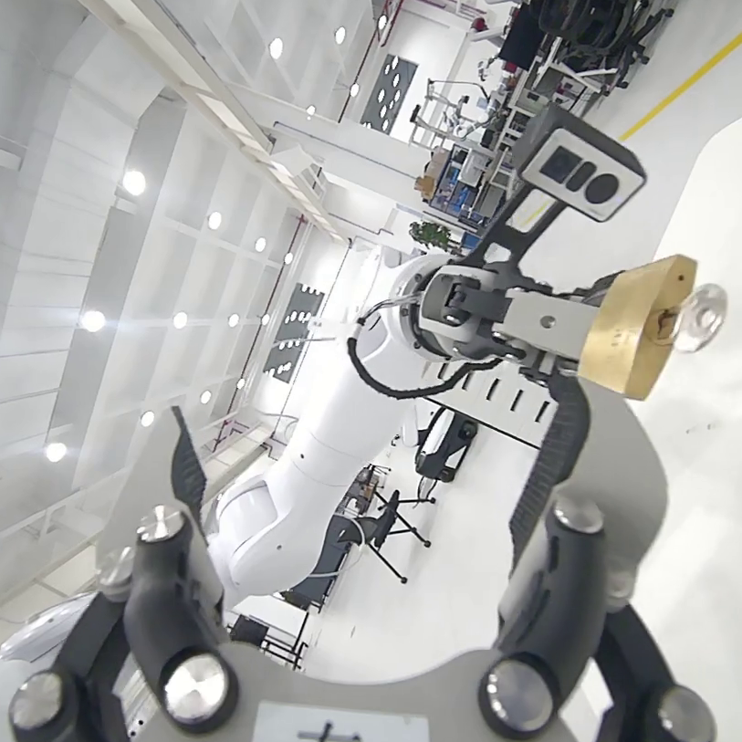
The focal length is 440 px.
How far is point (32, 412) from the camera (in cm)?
363.6
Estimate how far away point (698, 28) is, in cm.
241.9
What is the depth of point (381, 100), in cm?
608.2
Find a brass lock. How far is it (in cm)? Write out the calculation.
Position in the image: (635, 326)
Opposite edges: (601, 304), (674, 334)
Size in pixels = sqrt((674 - 601)**2 + (334 - 304)**2) = 79 px
Real size ~ 2.6 cm
Depth = focal length * real size / size in pixels = 440 * 2.6 / 79 = 14.5 cm
